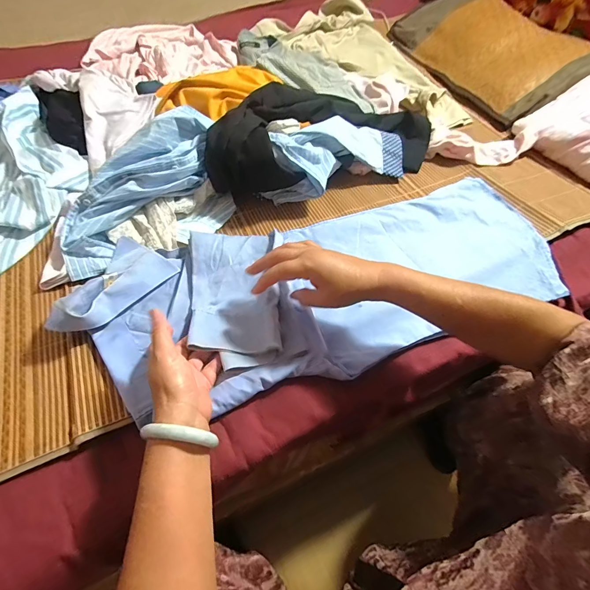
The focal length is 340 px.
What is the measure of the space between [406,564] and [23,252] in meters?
0.702

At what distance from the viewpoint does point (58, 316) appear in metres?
0.414

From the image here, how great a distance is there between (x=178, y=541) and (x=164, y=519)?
0.021 m

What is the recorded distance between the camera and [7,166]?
63.6cm

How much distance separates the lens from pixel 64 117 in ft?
2.170

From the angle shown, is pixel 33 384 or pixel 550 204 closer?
pixel 33 384

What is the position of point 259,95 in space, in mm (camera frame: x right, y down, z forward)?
(-63, -356, 604)

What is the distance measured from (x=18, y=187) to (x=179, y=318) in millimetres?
403

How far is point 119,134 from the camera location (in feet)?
2.052

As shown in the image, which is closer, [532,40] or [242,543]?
[242,543]

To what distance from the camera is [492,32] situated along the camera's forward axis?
3.083 ft

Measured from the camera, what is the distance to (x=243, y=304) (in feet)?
1.612

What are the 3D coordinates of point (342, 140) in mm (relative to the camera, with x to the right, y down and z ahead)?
(92, -297, 649)

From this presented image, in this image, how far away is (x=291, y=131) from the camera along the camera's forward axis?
0.583 m

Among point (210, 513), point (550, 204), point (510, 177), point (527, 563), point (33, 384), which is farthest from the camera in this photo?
point (510, 177)

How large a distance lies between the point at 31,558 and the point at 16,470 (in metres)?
0.090

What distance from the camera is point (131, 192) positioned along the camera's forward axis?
536 mm

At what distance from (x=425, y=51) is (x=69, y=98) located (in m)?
1.001

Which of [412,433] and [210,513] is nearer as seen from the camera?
[210,513]

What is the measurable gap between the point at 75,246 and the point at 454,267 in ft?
1.984

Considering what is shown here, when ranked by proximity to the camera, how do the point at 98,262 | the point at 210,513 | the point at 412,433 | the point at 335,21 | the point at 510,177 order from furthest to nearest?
the point at 335,21, the point at 412,433, the point at 510,177, the point at 98,262, the point at 210,513

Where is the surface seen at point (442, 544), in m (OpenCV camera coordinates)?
(0.177, 0.299, 0.406)

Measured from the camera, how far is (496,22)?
94.9 centimetres
